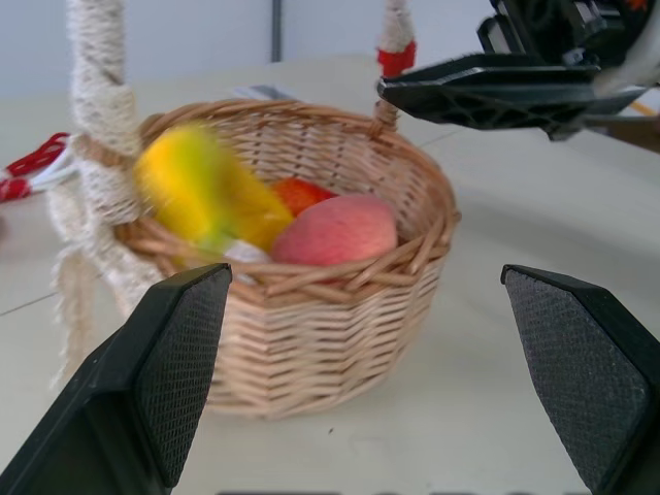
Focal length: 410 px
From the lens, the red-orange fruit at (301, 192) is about 288 millimetres away.
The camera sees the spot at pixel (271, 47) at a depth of 972 millimetres.
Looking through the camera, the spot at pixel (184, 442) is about 73 millimetres away.
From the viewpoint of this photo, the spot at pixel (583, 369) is 71 millimetres away.
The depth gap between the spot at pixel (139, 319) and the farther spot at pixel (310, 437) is 138 millimetres.
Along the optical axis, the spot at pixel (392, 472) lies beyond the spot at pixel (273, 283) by 41 millimetres.
